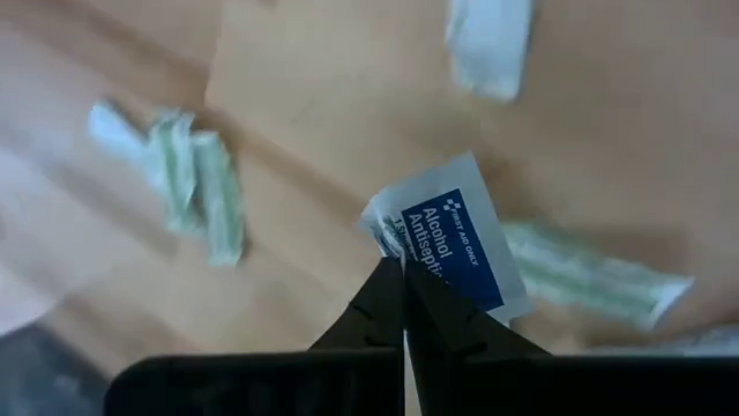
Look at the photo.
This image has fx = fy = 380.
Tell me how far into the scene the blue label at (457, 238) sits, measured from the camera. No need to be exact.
Close to 0.11 metres.
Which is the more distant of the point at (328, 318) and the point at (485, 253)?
The point at (328, 318) is the farther one.
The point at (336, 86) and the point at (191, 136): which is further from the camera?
The point at (191, 136) sits farther back.
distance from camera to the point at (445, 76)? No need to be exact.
Estimated at 0.11 metres.
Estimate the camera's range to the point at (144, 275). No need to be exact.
The point at (144, 275) sits about 0.20 metres away.
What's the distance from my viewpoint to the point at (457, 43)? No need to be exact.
It's roughly 0.10 metres from the lens.
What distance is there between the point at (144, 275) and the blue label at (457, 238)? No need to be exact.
About 0.17 metres apart.
